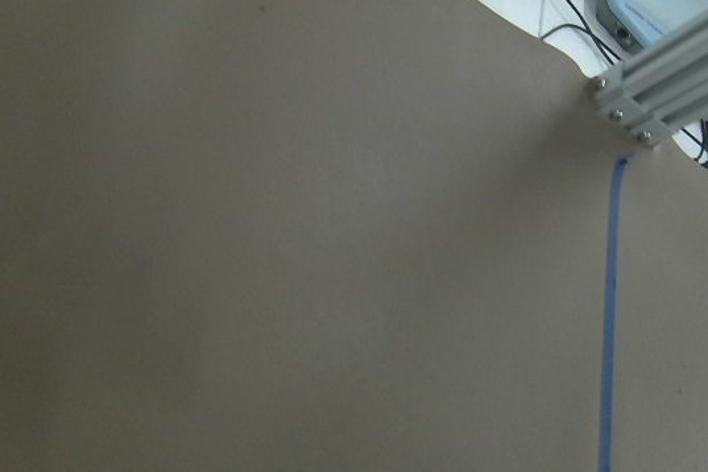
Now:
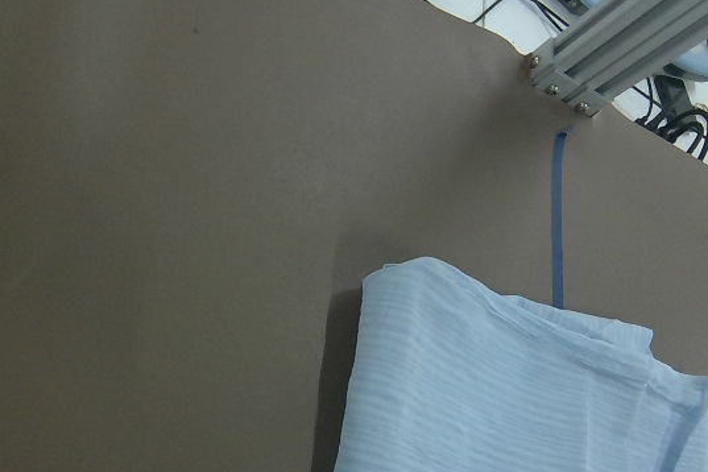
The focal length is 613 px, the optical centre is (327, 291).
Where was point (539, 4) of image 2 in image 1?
[595, 37]
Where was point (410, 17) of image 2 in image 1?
[479, 24]
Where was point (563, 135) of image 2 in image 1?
[623, 162]
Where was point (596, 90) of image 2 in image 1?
[662, 119]
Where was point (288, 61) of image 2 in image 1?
[354, 50]
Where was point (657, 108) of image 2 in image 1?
[706, 154]
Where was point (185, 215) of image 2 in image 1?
[236, 191]
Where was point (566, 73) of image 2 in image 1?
[634, 98]
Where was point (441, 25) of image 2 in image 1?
[508, 36]
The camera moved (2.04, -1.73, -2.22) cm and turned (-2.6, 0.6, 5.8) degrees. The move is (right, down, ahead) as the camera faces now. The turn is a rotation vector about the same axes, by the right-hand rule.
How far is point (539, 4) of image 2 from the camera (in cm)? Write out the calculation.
Same point in image 1: (595, 37)
Lens distortion: small
With the camera's turn undone = (595, 37) rotated by (2.6, -0.6, -5.8) degrees = (564, -21)
Parallax in x = 564 − 539 = 25 px
Pixels from centre = 564 − 327 = 237 px
Depth = (focal length × move right − pixels from centre × move ahead) / parallax = (613 × 2.04 − 237 × (-2.22)) / 25 = (1250.52 − (-526.14)) / 25 = 1776.66 / 25 = 71.1 cm
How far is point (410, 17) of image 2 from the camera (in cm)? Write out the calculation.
Same point in image 1: (479, 24)
Lens distortion: small
With the camera's turn undone = (479, 24) rotated by (2.6, -0.6, -5.8) degrees = (446, -23)
Parallax in y = -23 − 17 = -40 px
Pixels from centre = -23 − 291 = -314 px
Depth = (focal length × move down − pixels from centre × move ahead) / parallax = (613 × (-1.73) − (-314) × (-2.22)) / (-40) = (-1060.49 − 697.08) / (-40) = -1757.57 / (-40) = 43.9 cm
